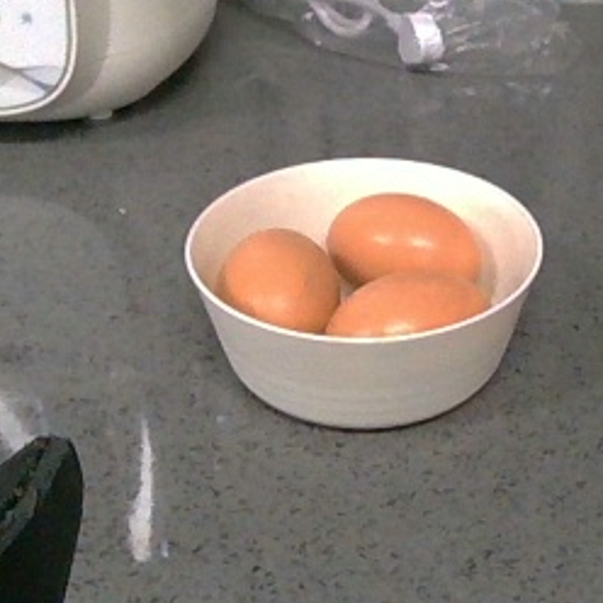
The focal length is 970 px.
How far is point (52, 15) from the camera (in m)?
0.46
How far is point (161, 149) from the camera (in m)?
0.51
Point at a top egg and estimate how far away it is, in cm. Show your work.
Location: (387, 234)
Edges: (326, 241), (472, 235)
Span in pixels = √((472 − 326)² + (241 − 235)²) = 146 px
Real span ≈ 5.4 cm
Distance from the camera = focal length × real span / span in pixels = 970 × 5.4 / 146 = 35.9 cm
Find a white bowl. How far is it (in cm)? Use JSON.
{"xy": [322, 380], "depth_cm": 29.5}
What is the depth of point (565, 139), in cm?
51.9
